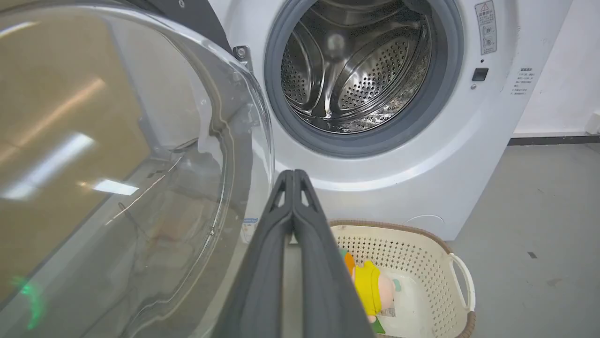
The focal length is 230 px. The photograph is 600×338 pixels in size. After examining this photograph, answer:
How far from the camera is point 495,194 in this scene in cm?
79.2

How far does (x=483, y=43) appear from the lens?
353 millimetres

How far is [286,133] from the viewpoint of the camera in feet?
1.54

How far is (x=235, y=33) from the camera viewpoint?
1.189 ft

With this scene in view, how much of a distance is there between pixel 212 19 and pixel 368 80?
1.837 ft

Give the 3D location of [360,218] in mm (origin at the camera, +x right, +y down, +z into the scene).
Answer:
(157, 137, 576)

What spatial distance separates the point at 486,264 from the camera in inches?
23.31

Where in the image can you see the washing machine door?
(117, 165)

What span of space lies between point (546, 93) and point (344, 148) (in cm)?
101.3

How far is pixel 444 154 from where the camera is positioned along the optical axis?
46.7 cm

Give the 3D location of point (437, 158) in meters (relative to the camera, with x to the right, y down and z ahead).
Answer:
(0.291, -0.011, 0.474)

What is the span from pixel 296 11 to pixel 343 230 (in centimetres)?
46.5

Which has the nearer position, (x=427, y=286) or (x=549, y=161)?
(x=427, y=286)

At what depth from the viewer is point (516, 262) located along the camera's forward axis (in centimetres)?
58.5

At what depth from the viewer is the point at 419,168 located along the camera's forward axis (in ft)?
1.61

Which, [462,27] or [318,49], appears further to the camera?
[318,49]

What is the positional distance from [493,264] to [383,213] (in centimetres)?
34.6

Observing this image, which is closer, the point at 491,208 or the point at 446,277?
the point at 446,277
